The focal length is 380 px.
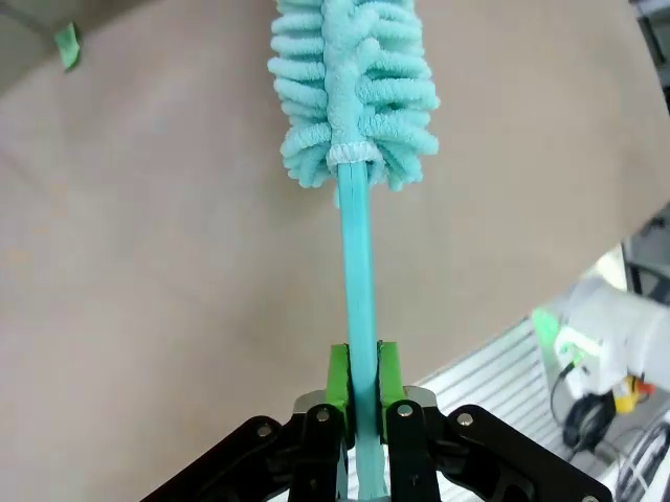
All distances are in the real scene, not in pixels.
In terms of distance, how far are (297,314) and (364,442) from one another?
186 mm

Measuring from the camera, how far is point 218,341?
296 mm

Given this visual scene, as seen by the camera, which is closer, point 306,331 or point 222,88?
point 222,88

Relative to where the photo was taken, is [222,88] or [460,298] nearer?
[222,88]

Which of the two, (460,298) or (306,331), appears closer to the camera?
(306,331)

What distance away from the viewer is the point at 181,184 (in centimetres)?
27.2

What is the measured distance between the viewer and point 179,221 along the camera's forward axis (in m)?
0.275

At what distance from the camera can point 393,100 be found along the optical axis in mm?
117

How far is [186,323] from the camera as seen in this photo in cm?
28.8

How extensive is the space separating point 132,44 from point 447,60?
0.899 ft

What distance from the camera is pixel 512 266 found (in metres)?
0.351

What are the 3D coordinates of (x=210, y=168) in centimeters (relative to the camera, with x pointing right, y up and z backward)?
(-9.8, 6.8, -27.5)

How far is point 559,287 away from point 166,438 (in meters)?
0.430

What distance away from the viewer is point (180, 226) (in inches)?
10.88

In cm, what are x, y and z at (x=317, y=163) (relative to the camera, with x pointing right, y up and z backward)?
(-0.8, 3.4, -13.4)

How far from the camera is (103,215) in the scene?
260mm

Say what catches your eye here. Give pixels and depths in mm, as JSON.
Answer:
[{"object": "duster", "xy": [353, 157], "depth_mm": 118}, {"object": "small green scrap", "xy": [67, 45], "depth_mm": 226}, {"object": "beige counter", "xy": [157, 260], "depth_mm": 275}]

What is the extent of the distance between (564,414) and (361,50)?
29.93 inches
